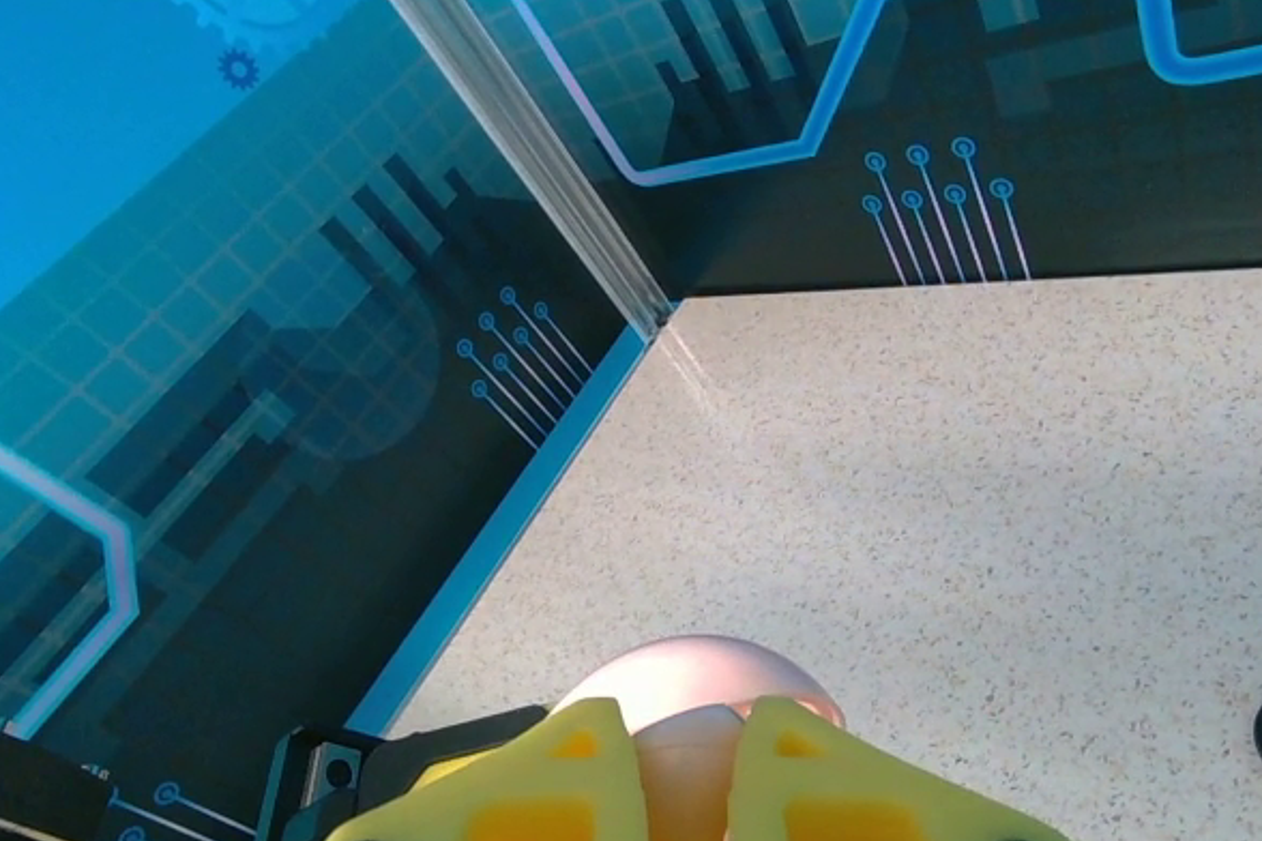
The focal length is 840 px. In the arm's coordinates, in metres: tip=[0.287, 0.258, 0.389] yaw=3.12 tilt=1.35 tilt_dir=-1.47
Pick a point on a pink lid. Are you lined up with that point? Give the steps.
Pink lid: at (707, 672)
Where the gripper would land, going straight down: below the image
Offset right in the image ≈ -0.003 m
Offset up in the image ≈ 0.019 m
Image right, in the arm's axes = (cos(yaw), sin(yaw)) = (cos(3.12), sin(3.12)) = (-1.000, 0.022)
Image up, in the arm's axes = (-sin(yaw), cos(yaw)) = (-0.022, -1.000)
Move = offset right · image right + offset up · image up = -0.003 · (-1.000, 0.022) + 0.019 · (-0.022, -1.000) = (0.003, -0.019) m
Goal = tip + move = (0.287, 0.258) + (0.003, -0.019) = (0.290, 0.239) m
Length of the move = √(0.003² + (-0.019)²) = 0.019 m
Lined up (within 0.02 m)? 0.019 < 0.02, so yes
